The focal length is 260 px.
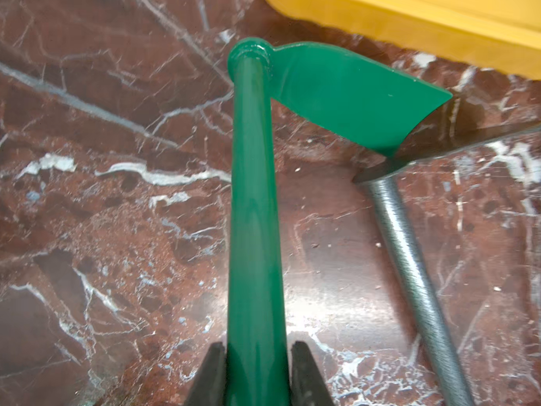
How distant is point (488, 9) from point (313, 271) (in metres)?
0.26

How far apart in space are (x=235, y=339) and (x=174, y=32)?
0.24 meters

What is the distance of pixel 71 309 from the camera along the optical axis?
0.24m

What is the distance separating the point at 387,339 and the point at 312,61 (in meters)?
0.24

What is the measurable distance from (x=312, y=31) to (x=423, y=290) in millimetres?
223

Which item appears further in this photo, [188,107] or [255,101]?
[188,107]

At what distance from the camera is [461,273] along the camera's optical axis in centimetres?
25.1

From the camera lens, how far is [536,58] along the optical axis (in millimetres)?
183

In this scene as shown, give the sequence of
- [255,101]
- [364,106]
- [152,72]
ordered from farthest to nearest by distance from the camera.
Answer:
1. [152,72]
2. [364,106]
3. [255,101]

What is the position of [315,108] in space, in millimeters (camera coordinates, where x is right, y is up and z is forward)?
(33, 65, 197)

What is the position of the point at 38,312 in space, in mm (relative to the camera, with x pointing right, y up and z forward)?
(-219, -97, 239)

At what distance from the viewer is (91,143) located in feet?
0.76

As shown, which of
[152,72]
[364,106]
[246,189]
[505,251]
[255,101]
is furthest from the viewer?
[505,251]

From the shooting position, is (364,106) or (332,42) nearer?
(364,106)

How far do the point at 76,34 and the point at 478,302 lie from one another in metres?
0.43

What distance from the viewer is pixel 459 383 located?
0.23 m

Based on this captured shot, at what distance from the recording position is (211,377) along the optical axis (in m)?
0.07

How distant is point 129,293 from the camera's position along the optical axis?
24.1 centimetres

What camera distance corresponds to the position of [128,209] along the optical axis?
0.23 metres

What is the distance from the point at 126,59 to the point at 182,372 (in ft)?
0.89

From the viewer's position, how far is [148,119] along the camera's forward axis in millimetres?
231

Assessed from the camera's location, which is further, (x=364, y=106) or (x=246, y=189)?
(x=364, y=106)

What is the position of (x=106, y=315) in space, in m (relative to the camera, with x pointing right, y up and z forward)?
(-0.155, -0.100, 0.242)
